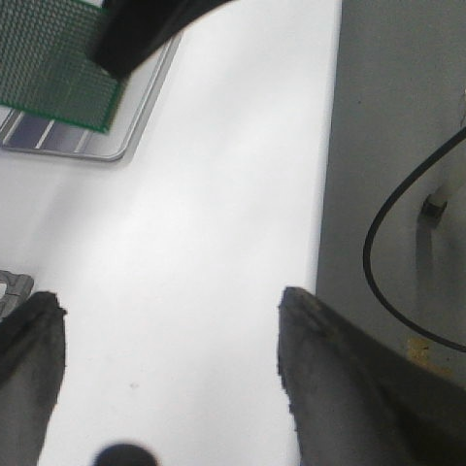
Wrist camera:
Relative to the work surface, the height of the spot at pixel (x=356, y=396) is 242 mm.
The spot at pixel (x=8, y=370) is 250 mm above the work surface.
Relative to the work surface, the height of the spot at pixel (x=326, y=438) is 225 mm.
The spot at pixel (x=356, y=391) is 243 mm above the work surface.
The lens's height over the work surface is 330 mm.
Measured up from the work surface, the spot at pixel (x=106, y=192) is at 0 mm.
